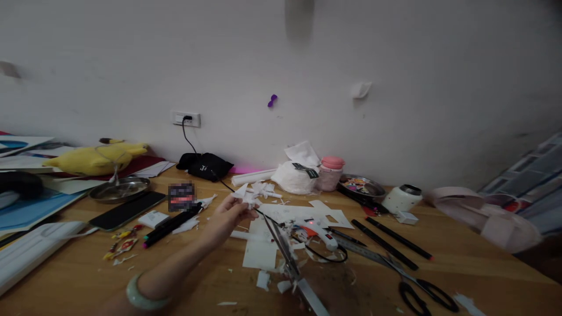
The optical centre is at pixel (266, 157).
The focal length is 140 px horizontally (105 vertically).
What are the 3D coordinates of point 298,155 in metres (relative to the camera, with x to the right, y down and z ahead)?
(0.139, -0.014, 0.611)

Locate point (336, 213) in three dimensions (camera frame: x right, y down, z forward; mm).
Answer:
(227, 237, 450)

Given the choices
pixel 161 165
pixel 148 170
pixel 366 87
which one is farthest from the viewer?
pixel 161 165

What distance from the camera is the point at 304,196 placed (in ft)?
1.696

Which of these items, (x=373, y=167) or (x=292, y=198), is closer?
(x=292, y=198)

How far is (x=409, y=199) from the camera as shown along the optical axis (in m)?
0.442

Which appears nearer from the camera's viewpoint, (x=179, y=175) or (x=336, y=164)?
(x=336, y=164)

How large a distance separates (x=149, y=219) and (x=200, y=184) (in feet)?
0.660

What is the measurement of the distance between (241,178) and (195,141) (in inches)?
12.06

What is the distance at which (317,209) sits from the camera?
0.456m

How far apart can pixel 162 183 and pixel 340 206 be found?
650mm

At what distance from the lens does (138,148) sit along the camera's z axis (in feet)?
1.838

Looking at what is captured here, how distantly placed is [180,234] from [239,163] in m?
0.386

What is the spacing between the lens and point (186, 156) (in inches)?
21.96

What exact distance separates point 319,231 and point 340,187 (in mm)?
316

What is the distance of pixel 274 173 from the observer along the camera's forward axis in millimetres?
570

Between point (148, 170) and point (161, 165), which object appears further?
point (161, 165)

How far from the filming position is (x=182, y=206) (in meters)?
0.423

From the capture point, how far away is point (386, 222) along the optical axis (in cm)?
44.3

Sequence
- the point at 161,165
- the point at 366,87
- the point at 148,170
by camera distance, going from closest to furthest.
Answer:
the point at 366,87
the point at 148,170
the point at 161,165

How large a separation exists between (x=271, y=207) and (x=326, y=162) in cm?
29.5

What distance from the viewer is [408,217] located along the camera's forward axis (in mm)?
434

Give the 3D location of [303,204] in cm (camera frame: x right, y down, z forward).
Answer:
(12.6, 21.1, 47.8)
